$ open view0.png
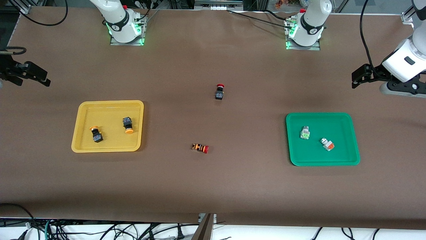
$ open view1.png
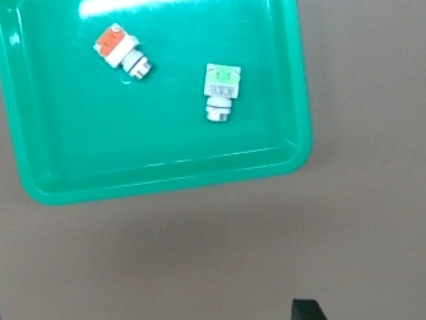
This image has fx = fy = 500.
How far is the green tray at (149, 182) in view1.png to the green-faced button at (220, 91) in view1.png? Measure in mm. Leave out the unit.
129
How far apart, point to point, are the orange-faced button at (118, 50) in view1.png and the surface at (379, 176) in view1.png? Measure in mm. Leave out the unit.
331
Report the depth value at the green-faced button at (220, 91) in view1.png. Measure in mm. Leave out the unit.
533
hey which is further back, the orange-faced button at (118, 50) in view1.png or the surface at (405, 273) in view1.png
surface at (405, 273) in view1.png
